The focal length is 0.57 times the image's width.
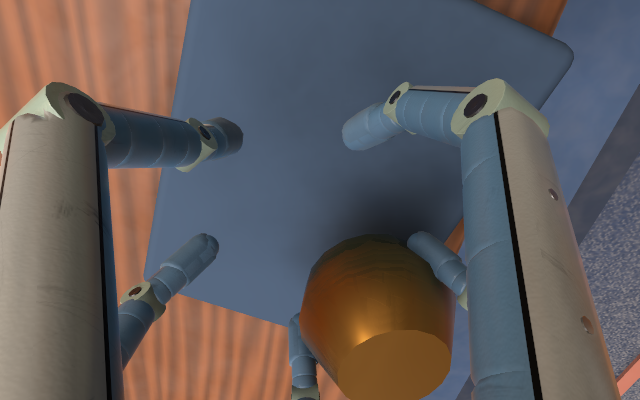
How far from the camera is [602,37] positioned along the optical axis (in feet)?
1.797

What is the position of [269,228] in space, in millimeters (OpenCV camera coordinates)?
(-32, 18, 230)

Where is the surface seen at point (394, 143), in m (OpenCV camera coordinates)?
(0.040, -0.030, 0.197)

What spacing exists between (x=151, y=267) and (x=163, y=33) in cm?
15.0

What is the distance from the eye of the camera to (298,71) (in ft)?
0.593

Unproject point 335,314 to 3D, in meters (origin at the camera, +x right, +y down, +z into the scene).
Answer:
(0.007, 0.049, 0.159)

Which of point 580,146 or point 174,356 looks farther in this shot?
point 580,146

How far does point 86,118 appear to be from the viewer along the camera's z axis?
0.067m

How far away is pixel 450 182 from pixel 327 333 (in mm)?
108

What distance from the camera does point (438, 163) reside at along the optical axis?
0.201 metres

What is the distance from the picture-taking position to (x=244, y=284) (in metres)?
0.256

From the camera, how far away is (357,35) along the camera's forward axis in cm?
17.1

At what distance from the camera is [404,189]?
0.691 ft

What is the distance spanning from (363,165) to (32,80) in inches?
7.92

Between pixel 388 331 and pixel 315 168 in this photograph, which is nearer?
pixel 388 331

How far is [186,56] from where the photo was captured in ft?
0.595

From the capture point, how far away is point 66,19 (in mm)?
199

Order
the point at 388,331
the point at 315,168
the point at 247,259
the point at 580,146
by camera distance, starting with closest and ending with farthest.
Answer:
1. the point at 388,331
2. the point at 315,168
3. the point at 247,259
4. the point at 580,146

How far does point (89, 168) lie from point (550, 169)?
77 mm

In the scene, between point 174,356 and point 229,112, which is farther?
point 174,356

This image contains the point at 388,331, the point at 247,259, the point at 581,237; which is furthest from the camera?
the point at 581,237

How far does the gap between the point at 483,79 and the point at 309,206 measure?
0.372 feet

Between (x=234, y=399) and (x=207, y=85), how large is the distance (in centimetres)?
32.3
